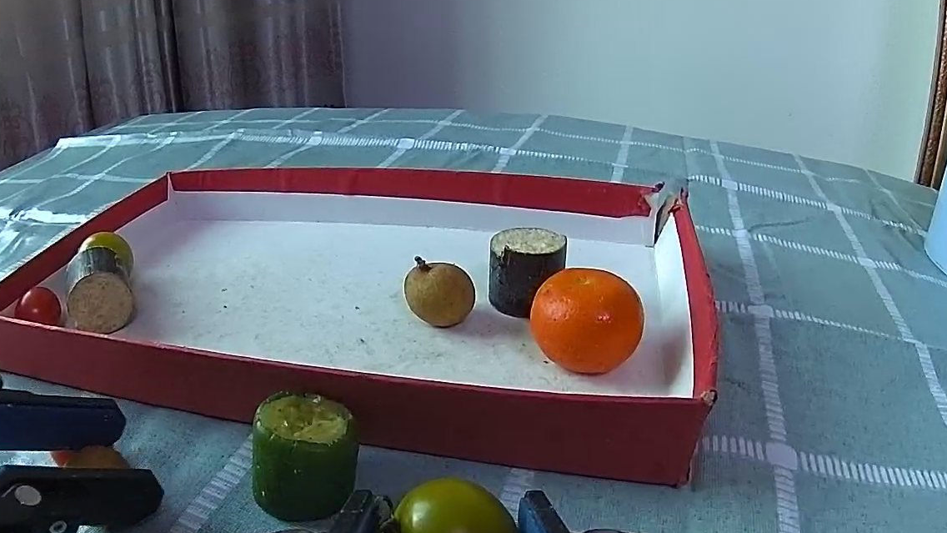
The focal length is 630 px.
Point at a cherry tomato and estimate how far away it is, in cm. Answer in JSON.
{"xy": [38, 304], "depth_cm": 25.6}
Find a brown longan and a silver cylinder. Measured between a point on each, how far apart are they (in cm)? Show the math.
Brown longan: at (440, 295), depth ≈ 25.6 cm
Silver cylinder: at (101, 289), depth ≈ 25.3 cm
Gap across the image ≈ 15.5 cm
Depth gap = 25.6 - 25.3 = 0.3 cm
Total distance = √(gap across the image² + depth gap²) = √(15.5² + 0.3²) = 15.5 cm
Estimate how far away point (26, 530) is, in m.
0.117
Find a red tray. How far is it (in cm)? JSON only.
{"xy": [330, 385], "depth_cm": 18.8}
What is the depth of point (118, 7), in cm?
80.4
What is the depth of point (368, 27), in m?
1.243
